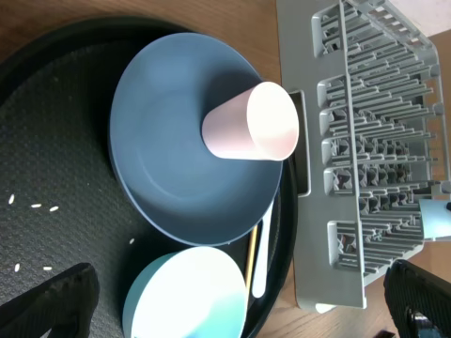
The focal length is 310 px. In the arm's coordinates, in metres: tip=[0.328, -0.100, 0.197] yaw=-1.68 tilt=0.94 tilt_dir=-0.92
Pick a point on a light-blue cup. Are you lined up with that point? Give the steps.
Light-blue cup: at (187, 294)
Going straight down, the gripper lands at: (59, 235)
Offset right in the image ≈ 0.117 m
Offset up in the image ≈ -0.064 m
Image right, in the arm's axes = (cos(yaw), sin(yaw)) = (cos(-1.68), sin(-1.68)) = (-0.109, -0.994)
Image up, in the arm's axes = (-sin(yaw), cos(yaw)) = (0.994, -0.109)
Move = offset right × image right + offset up × image up = 0.117 × (-0.109, -0.994) + (-0.064) × (0.994, -0.109) = (-0.076, -0.109) m
Goal = tip + move = (0.328, -0.100) + (-0.076, -0.109) = (0.252, -0.209) m
Distance to move = √((-0.076)² + (-0.109)²) = 0.133 m
Lined up (within 0.02 m)? 0.133 ≥ 0.02, so no
